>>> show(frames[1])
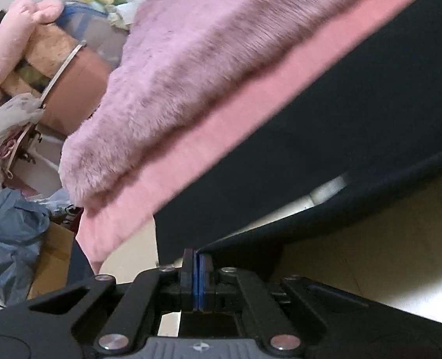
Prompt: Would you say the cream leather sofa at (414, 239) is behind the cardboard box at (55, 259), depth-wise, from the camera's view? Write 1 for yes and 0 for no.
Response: 0

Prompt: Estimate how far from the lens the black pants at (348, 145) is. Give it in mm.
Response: 263 millimetres.

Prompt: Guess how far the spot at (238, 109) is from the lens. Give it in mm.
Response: 407 millimetres.

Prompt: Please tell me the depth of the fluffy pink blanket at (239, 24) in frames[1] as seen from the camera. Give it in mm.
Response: 369 millimetres.

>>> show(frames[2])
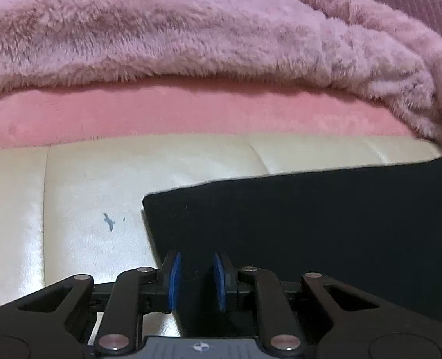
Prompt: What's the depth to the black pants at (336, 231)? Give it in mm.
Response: 223 millimetres.

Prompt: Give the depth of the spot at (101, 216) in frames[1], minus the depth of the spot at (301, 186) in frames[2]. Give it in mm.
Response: 279 millimetres.

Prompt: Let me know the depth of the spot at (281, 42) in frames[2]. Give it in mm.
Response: 340 millimetres.

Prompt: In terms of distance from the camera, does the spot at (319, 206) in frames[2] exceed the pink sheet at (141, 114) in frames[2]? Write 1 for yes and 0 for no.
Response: 0

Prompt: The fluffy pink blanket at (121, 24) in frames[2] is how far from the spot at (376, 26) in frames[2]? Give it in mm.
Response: 569 millimetres.

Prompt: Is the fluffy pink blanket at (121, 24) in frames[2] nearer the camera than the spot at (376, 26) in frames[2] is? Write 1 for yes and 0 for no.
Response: 1

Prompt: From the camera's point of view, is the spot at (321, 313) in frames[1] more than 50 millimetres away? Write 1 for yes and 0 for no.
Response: 1

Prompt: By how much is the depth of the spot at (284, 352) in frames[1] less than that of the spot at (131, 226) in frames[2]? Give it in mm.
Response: 146 millimetres.

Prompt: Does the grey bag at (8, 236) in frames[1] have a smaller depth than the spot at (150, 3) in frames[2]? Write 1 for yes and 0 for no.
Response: 0

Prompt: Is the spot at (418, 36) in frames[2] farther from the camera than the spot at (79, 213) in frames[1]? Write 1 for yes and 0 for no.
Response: 0

